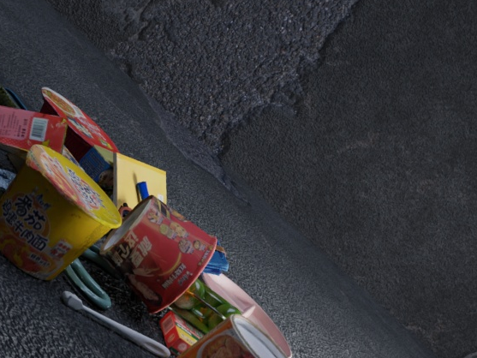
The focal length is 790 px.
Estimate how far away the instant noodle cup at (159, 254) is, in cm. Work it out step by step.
Edges: (215, 237), (147, 310)
Physical span ~ 13.5 cm
Apparent span = sqrt((215 - 147)**2 + (310 - 237)**2) = 100 px
Depth = focal length * physical span / apparent span = 790 * 13.5 / 100 = 106.7 cm
